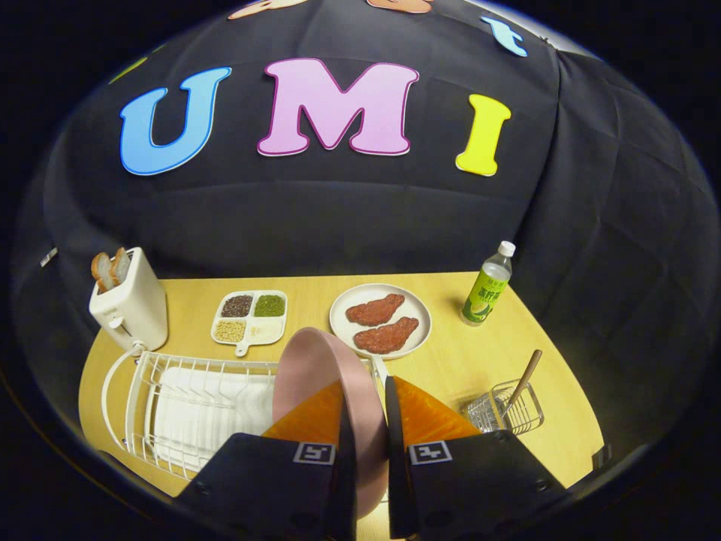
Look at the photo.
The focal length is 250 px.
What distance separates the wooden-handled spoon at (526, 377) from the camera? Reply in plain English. Close to 24.9 cm.
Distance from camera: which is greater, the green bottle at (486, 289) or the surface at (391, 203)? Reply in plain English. I think the surface at (391, 203).
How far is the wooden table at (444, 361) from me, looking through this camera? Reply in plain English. Depth: 40.3 cm.
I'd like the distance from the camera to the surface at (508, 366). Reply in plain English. 38.4 cm or so.
